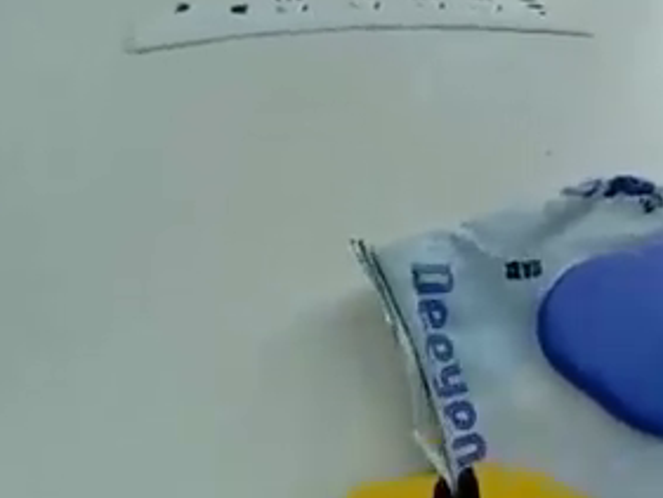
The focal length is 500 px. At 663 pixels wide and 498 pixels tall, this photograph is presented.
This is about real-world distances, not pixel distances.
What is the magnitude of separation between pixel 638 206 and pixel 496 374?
0.327ft

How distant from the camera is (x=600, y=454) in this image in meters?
0.115

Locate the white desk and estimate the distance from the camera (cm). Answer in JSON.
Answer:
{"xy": [43, 232], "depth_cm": 15.9}

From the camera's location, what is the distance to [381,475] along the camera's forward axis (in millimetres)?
121

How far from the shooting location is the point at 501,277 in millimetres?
145

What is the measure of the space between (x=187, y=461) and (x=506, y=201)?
0.143 meters

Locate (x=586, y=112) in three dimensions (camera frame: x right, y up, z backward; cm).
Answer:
(12.7, 7.2, -22.4)

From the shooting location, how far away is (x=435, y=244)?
0.146 metres

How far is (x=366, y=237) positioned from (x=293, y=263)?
0.026 metres

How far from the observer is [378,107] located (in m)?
0.207

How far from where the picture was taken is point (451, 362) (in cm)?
13.0

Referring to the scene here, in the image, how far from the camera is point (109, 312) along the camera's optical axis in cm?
14.4

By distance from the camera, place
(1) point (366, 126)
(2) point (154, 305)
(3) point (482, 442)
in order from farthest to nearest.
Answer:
(1) point (366, 126) → (2) point (154, 305) → (3) point (482, 442)

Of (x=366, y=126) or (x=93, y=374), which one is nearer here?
(x=93, y=374)

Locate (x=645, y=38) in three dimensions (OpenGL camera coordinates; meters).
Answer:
(0.226, 0.163, -0.295)

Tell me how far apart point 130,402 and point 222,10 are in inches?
8.19

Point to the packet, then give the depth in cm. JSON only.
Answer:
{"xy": [631, 362], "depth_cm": 12.6}

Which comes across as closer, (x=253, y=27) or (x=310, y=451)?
(x=310, y=451)

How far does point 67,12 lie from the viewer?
24.7cm
